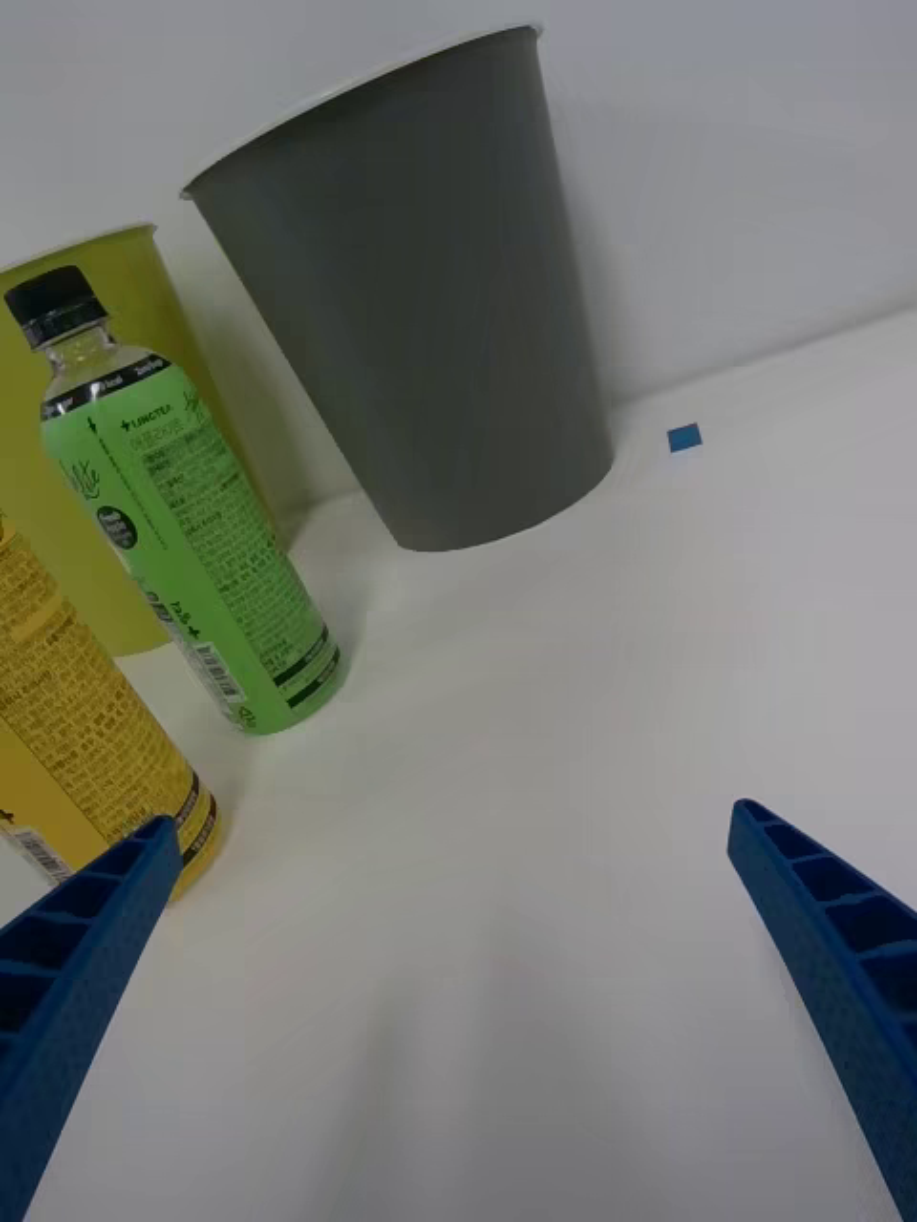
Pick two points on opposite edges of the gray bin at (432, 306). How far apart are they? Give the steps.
Actual span: about 22.8 cm
Opposite edges: (349, 88), (559, 508)
Apparent span = sqrt((559 - 349)^2 + (508 - 88)^2) = 470 px
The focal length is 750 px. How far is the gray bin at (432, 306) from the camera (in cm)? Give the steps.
Distance from the camera = focal length * actual span / apparent span = 750 * 22.8 / 470 = 36.4 cm
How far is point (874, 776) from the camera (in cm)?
21.0
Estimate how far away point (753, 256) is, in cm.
49.3
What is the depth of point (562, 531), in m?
0.416
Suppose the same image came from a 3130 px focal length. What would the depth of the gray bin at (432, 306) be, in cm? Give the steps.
Distance from the camera = focal length * actual span / apparent span = 3130 * 22.8 / 470 = 151.8 cm
